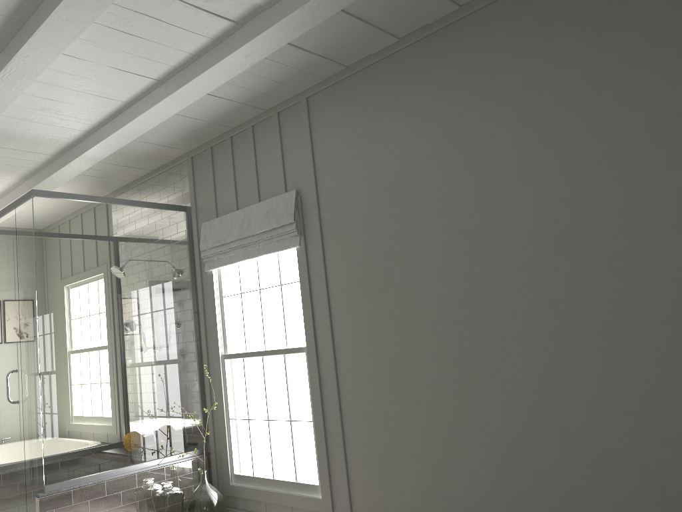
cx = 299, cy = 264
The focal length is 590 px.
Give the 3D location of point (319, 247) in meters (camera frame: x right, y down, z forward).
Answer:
(0.12, -0.11, 3.63)

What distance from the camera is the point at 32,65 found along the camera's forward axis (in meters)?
2.91

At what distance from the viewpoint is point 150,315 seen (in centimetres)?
429

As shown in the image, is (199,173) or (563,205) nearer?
(563,205)

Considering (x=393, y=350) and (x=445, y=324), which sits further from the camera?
(x=393, y=350)

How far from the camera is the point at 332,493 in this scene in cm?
352

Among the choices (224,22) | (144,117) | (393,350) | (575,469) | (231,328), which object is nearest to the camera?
(575,469)

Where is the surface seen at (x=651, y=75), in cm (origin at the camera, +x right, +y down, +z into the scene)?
(141, -76, 236)

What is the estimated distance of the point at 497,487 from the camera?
278 centimetres

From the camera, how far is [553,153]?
263 cm

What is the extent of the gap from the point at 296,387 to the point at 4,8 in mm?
2588

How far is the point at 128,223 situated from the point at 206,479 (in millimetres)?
1900

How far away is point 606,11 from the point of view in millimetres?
2488

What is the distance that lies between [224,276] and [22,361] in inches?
58.1

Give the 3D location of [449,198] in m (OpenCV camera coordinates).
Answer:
(0.76, -0.34, 3.00)

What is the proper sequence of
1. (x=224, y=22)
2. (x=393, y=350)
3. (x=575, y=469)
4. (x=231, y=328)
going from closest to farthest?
(x=575, y=469) < (x=224, y=22) < (x=393, y=350) < (x=231, y=328)

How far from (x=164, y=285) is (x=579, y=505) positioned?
9.96 feet

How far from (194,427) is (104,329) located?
1013 mm

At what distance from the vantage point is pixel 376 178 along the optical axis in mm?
3338

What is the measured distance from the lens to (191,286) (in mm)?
4572

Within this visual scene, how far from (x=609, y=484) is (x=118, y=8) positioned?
2962 mm

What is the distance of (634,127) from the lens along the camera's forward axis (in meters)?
2.40

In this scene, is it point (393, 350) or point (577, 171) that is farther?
point (393, 350)
